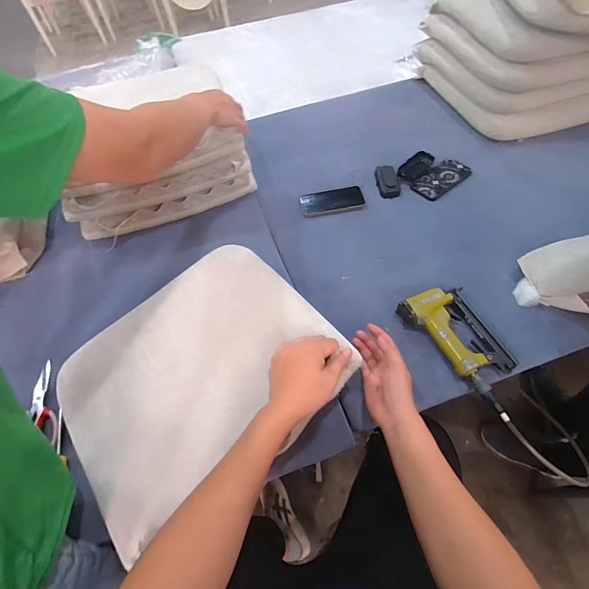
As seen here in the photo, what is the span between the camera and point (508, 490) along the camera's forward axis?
1.12m

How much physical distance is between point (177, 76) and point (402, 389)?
37.43 inches

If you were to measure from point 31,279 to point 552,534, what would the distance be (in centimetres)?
172.4

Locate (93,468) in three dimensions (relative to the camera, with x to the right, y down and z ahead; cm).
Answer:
(-30.3, 26.3, 50.6)

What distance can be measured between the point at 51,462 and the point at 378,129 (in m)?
1.14

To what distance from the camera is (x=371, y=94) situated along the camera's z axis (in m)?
1.20

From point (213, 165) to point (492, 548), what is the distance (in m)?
0.83

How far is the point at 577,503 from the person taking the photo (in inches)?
44.80

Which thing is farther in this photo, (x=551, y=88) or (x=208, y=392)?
(x=551, y=88)

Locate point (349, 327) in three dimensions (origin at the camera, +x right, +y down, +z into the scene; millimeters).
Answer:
(111, 66, 681)

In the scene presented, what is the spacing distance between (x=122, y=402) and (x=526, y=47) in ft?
3.88

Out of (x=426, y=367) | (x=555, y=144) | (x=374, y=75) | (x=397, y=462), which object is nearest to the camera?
(x=397, y=462)

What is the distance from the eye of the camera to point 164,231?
860 mm

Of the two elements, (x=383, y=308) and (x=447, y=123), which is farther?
(x=447, y=123)

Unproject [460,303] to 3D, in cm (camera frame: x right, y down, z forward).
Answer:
(33.1, 1.8, 66.9)

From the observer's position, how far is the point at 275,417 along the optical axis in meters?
0.43

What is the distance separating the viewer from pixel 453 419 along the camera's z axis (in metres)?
1.37

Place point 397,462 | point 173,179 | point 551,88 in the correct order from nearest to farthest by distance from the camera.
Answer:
point 397,462, point 173,179, point 551,88

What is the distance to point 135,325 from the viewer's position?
2.055ft

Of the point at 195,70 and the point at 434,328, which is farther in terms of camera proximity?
the point at 195,70

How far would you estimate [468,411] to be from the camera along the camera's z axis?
1.34 meters

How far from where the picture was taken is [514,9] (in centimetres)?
84.1

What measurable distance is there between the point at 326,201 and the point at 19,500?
0.79 m
